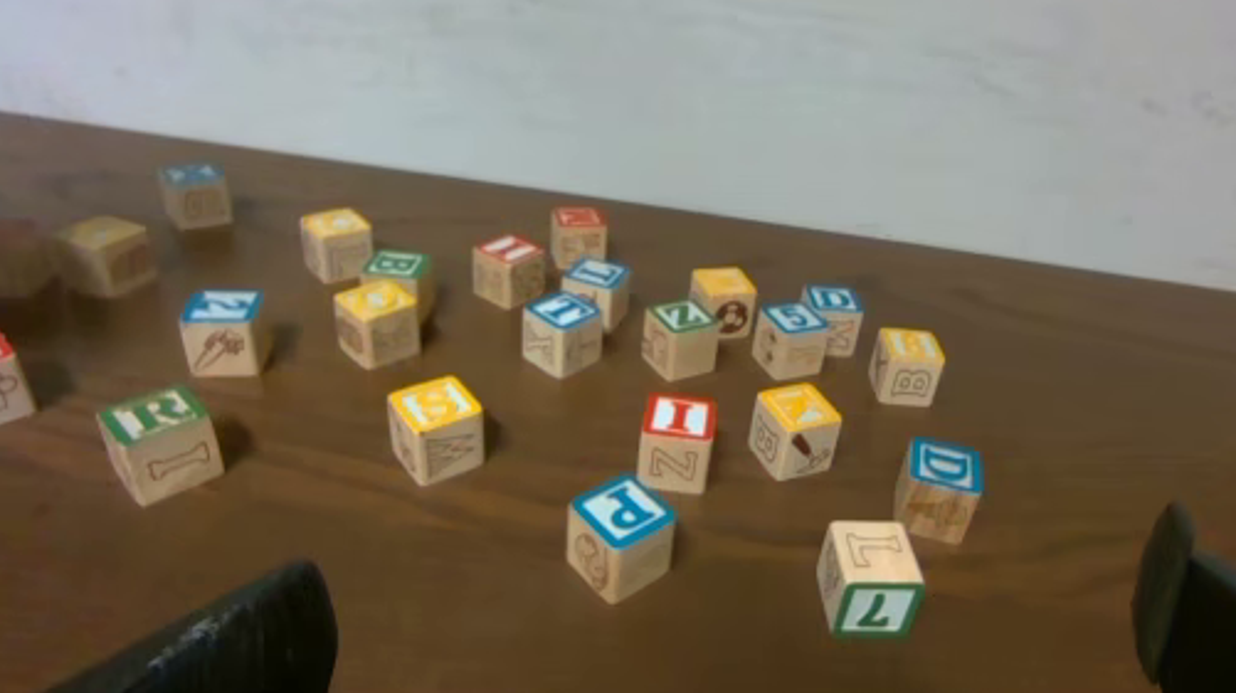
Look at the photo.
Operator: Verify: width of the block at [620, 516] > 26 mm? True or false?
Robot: true
